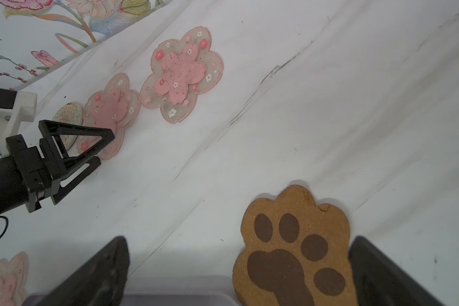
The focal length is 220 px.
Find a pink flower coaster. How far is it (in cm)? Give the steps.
Position in the image: (185, 67)
Edge pixels: (147, 108), (211, 38)
Size in the image = √((211 - 147)² + (108 - 38)²) = 95 px
True size ≈ 14.6 cm
Distance = focal length · true size / size in the image = 220 · 14.6 / 95 = 33.8 cm
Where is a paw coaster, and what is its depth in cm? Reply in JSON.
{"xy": [292, 282], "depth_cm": 20.6}
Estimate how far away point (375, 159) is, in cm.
21.1
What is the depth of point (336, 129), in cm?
23.3
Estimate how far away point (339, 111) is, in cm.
23.7
